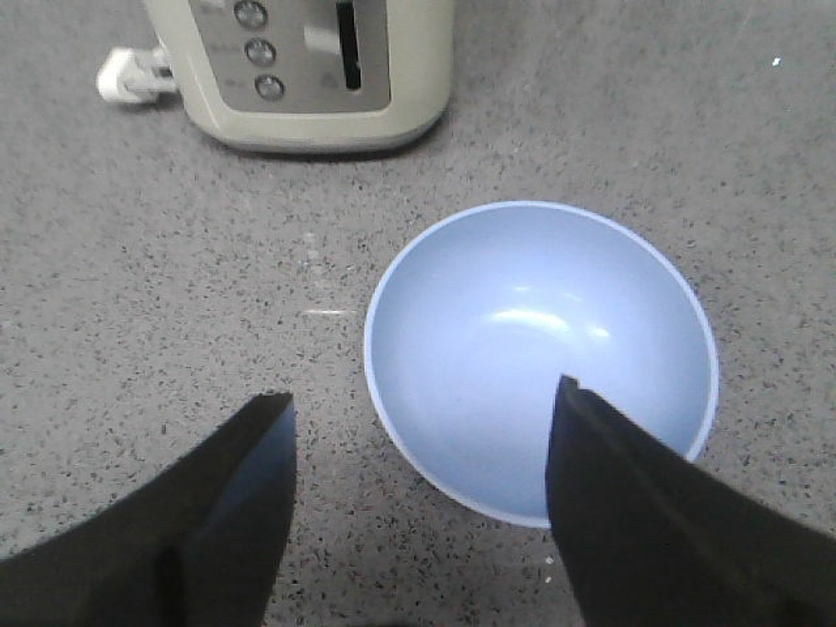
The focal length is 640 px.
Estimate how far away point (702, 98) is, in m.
0.389
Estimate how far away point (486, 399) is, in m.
0.291
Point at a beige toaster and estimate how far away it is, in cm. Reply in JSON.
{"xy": [307, 67], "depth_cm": 30.0}
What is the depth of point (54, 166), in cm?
36.4
